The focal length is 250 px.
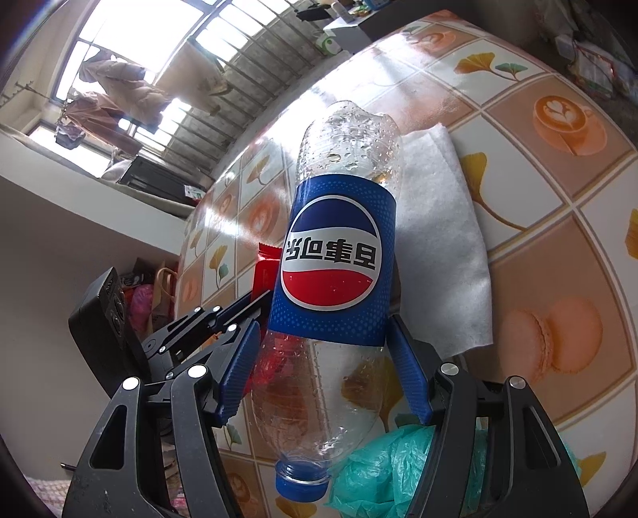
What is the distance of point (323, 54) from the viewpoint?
5.129 feet

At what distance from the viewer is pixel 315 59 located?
161.8 cm

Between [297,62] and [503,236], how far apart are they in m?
2.322

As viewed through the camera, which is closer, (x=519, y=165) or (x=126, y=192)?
(x=519, y=165)

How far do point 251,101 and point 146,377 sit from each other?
7.905 feet

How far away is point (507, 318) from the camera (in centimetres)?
12.1

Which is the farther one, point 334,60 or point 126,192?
point 334,60

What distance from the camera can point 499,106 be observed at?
0.151 meters

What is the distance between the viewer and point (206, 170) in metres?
2.303

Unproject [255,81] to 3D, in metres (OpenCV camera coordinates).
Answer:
(-0.638, -1.616, 1.692)

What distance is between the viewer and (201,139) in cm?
200.7

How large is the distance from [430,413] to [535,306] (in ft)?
0.358

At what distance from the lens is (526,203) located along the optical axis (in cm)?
12.8

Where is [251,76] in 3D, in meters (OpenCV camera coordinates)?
(-0.662, -1.648, 1.636)

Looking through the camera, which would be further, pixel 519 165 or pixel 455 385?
pixel 519 165

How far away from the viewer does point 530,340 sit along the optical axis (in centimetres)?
10.7

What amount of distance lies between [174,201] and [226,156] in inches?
36.20
